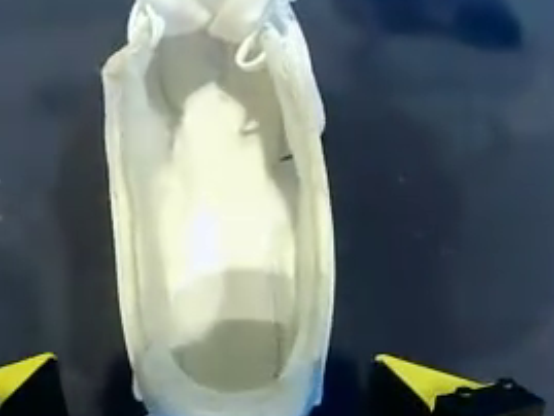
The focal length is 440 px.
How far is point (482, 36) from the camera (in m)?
0.284
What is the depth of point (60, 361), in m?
0.210
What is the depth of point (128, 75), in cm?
13.4
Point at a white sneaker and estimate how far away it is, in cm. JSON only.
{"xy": [213, 211], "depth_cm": 22.2}
